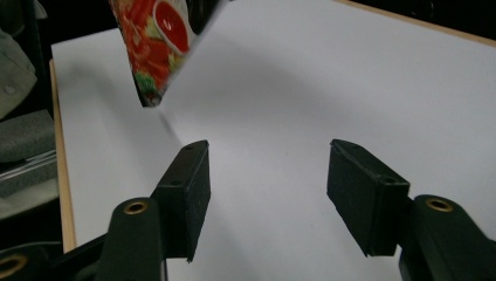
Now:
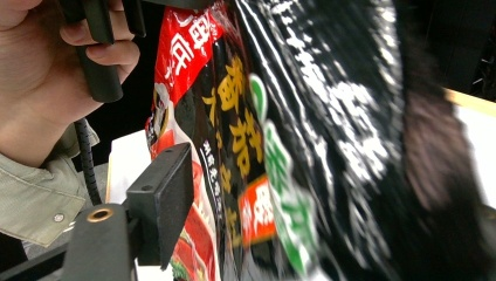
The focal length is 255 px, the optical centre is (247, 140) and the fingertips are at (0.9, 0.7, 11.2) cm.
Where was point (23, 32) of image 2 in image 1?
out of view
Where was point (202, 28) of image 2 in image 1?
out of view
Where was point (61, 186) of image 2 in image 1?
[11, 50]
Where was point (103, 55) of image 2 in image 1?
out of view
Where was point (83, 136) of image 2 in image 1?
[29, 7]
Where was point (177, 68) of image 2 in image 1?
out of view
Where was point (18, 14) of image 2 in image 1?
out of view
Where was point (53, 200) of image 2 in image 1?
[4, 65]
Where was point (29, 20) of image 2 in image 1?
out of view
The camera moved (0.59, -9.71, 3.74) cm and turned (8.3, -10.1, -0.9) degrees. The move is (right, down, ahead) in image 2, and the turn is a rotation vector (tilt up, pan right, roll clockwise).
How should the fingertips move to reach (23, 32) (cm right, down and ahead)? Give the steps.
Same point in image 1: out of view, so can't triangulate
Estimated depth ≈ 16.9 cm
Right of the camera = (x - centre x) · depth / focal length = (23 - 247) · 16.9 / 255 = -14.8 cm
Down from the camera = (y - centre y) · depth / focal length = (32 - 140) · 16.9 / 255 = -7.2 cm
Offset = (right, down, depth) - fingertips = (-14.8, -7.2, 16.9) - (0.9, 0.7, 11.2) = (-15.7, -7.9, 5.7) cm
Between the fingers? no
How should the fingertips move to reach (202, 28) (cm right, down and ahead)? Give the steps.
Same point in image 1: out of view, so can't triangulate
Estimated depth ≈ 12.0 cm
Right of the camera = (x - centre x) · depth / focal length = (202 - 247) · 12.0 / 255 = -2.1 cm
Down from the camera = (y - centre y) · depth / focal length = (28 - 140) · 12.0 / 255 = -5.3 cm
Offset = (right, down, depth) - fingertips = (-2.1, -5.3, 12.0) - (0.9, 0.7, 11.2) = (-3.0, -6.0, 0.8) cm
Between the fingers? no
